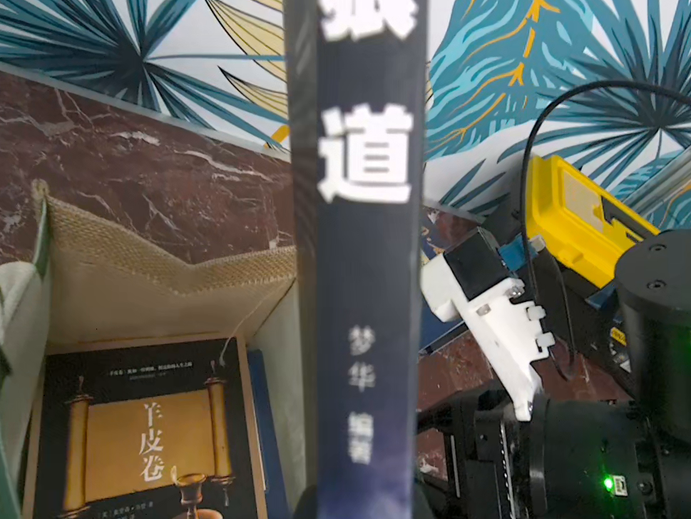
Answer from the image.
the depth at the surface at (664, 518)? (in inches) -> 7.9 in
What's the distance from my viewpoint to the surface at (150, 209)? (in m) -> 0.564 m
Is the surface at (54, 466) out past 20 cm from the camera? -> Yes
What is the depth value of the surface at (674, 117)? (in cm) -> 77.3 cm
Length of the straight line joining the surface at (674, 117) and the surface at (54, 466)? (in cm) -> 93.2 cm
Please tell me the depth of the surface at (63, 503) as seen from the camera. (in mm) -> 304 mm
